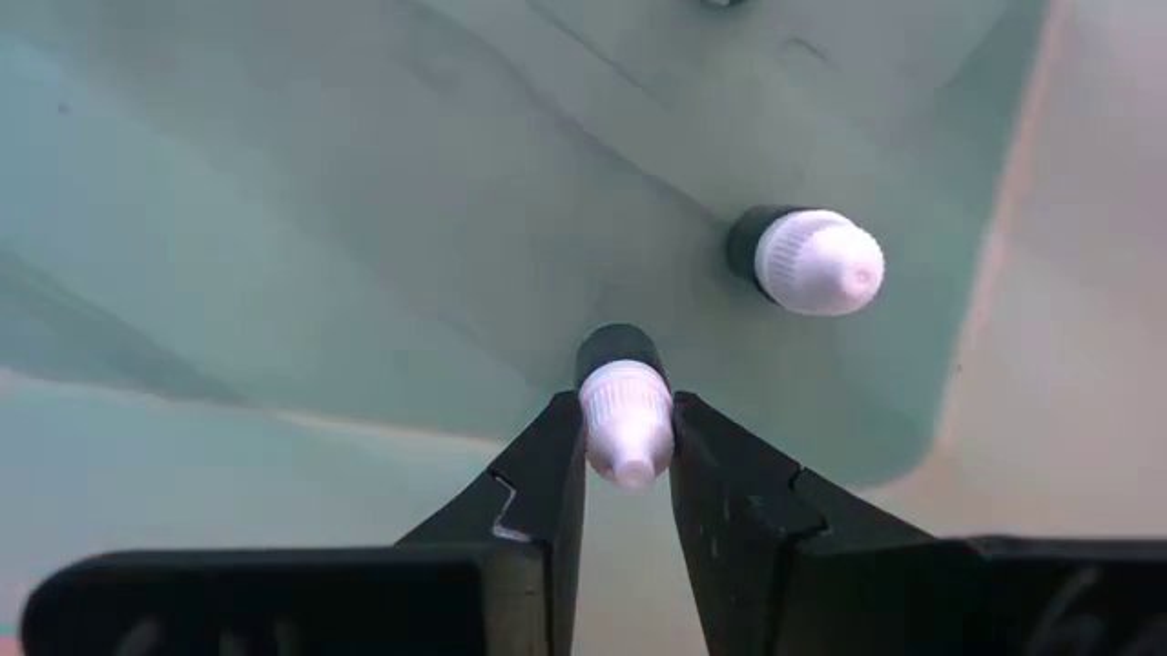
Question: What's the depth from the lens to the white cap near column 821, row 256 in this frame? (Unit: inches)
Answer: 3.7 in

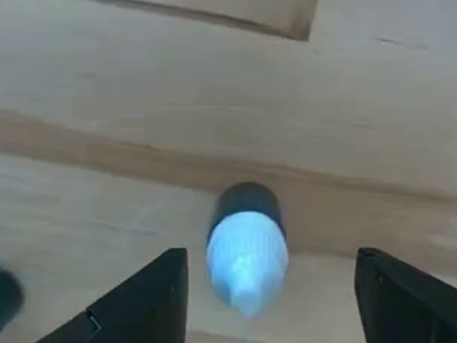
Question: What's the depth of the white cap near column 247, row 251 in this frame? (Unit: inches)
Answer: 4.0 in

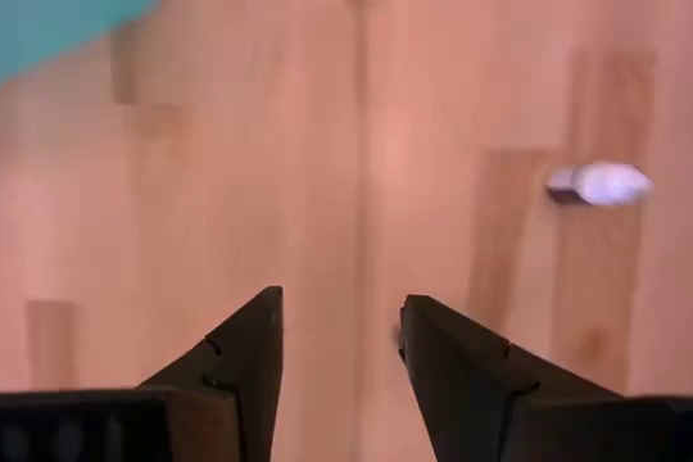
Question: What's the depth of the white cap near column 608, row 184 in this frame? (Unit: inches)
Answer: 6.6 in

